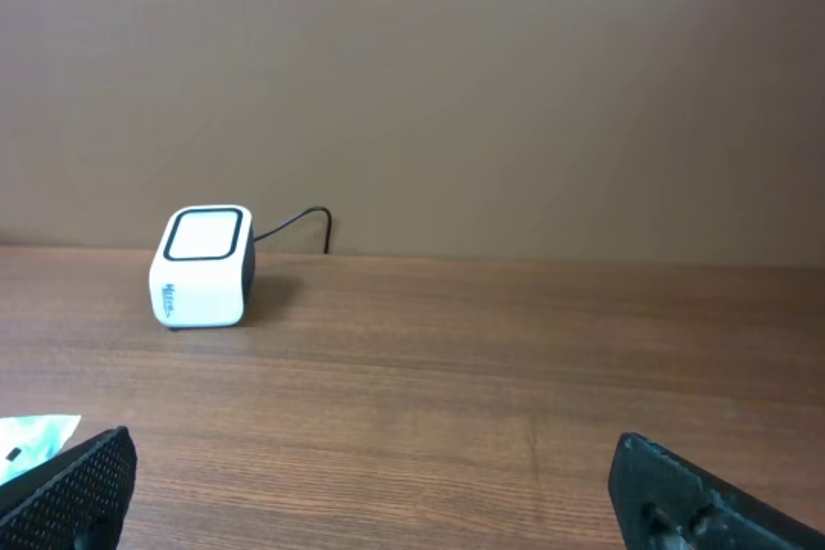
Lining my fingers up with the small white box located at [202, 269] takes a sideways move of 0.165 m left.
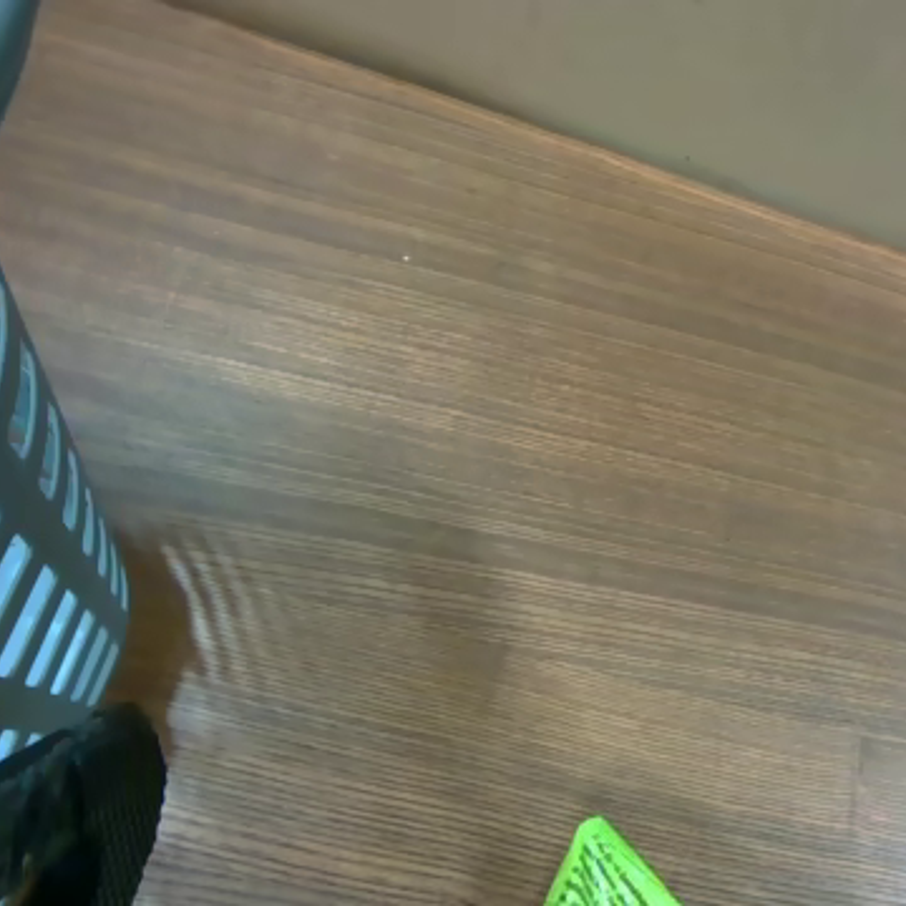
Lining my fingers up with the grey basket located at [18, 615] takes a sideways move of 0.131 m left.
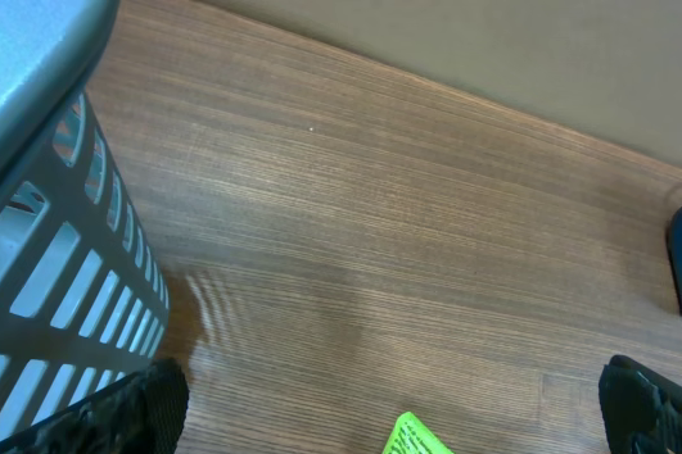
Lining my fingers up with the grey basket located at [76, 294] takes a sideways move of 0.117 m left.
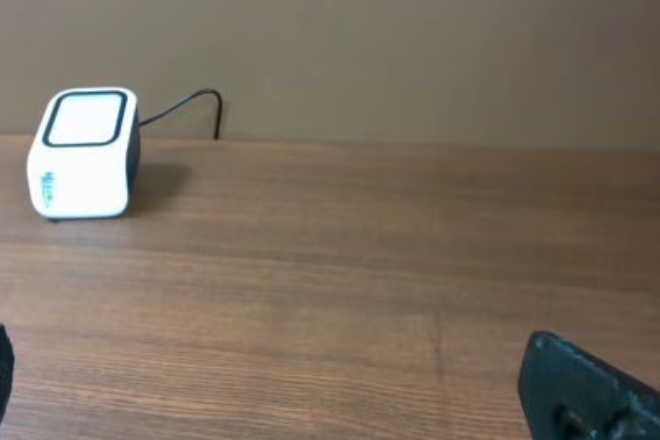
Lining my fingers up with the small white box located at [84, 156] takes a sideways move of 0.165 m left.
